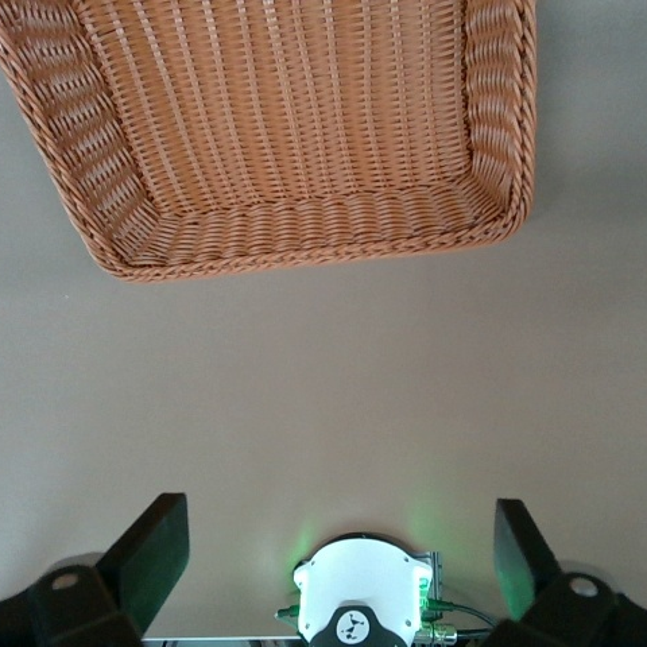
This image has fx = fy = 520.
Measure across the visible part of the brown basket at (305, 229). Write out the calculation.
Actual span ≈ 34.9 cm
Edge pixels: (34, 141), (534, 141)
Apparent span = 534 − 34 = 500 px
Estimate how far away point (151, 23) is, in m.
0.373
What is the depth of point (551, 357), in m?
0.526
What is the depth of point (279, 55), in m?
0.383
